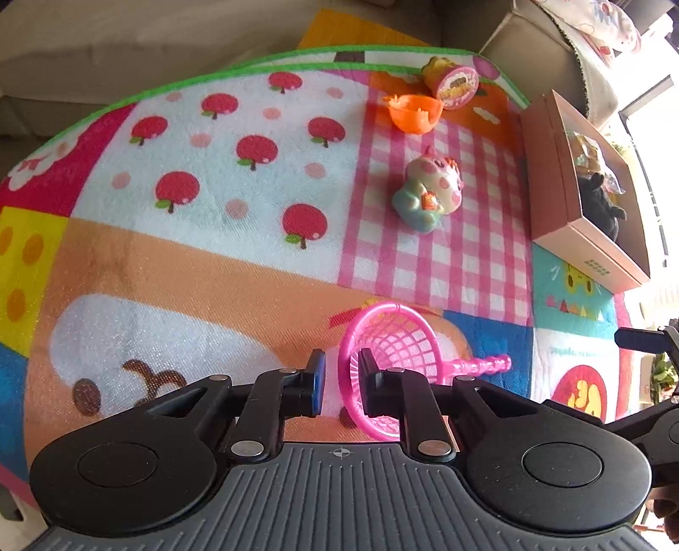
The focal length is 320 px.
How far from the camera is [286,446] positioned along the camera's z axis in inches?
2.45

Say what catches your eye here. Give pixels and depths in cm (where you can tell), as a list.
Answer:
- orange bowl (413, 112): 23.5 cm
- sofa (127, 41)
- pink cardboard box (551, 178): 25.2 cm
- pink toy net (391, 357)
- pink cow figurine (429, 194): 21.9 cm
- round pink tin (455, 82): 24.4 cm

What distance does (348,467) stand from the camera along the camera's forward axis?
5.6 centimetres

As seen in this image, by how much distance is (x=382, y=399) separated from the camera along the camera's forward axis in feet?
0.314

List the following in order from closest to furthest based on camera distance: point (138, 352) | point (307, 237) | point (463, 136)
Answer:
point (138, 352)
point (307, 237)
point (463, 136)

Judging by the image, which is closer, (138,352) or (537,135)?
(138,352)

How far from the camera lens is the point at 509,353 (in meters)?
0.237

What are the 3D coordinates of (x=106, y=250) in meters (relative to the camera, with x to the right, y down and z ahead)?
(-0.147, -0.019, 0.151)

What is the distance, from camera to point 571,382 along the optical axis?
259mm

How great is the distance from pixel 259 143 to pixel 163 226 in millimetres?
89

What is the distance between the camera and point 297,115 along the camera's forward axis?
21.7 centimetres

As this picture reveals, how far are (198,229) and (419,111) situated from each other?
7.99 inches

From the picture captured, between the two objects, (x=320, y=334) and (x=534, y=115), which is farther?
(x=534, y=115)

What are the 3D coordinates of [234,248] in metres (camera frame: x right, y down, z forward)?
(-0.068, -0.021, 0.183)

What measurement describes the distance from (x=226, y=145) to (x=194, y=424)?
0.189m

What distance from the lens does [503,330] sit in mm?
240

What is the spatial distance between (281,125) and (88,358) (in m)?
0.209

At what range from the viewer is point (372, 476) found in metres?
0.053
